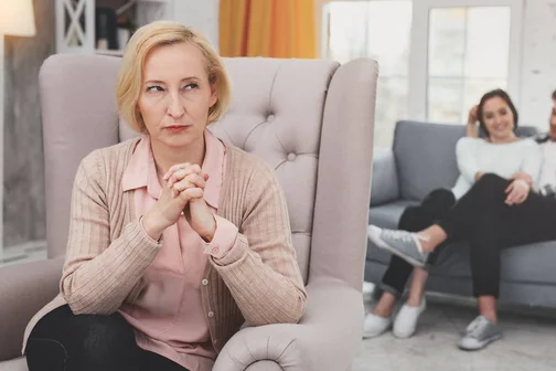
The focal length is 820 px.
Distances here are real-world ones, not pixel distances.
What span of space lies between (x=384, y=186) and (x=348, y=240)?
200 centimetres

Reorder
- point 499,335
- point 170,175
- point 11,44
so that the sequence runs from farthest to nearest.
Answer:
point 11,44 → point 499,335 → point 170,175

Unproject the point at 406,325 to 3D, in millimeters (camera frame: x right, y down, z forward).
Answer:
(465, 505, 2960)

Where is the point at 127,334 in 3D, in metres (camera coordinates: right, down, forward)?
(-0.23, 0.23, 1.27)

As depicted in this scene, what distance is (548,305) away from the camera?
118 inches

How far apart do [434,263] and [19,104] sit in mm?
2377

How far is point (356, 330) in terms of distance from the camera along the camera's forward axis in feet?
4.63

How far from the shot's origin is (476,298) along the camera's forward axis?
10.8 feet

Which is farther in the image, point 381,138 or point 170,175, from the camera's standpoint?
point 381,138

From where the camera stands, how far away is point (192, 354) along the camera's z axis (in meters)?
1.38

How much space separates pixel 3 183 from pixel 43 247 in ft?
1.29

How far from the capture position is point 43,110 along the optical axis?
1820mm

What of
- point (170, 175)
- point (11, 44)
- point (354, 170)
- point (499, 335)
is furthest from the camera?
point (11, 44)

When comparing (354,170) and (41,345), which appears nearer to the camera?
(41,345)

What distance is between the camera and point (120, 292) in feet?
4.22

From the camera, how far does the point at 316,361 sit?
4.00 ft

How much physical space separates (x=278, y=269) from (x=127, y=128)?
0.66 meters

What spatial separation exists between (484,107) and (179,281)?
2.12 meters

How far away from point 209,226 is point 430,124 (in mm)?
2540

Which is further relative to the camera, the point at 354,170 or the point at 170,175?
the point at 354,170

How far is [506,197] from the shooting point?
3052 mm

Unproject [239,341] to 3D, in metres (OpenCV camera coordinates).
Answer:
(-0.06, 0.23, 1.22)

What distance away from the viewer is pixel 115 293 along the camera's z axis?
50.5 inches
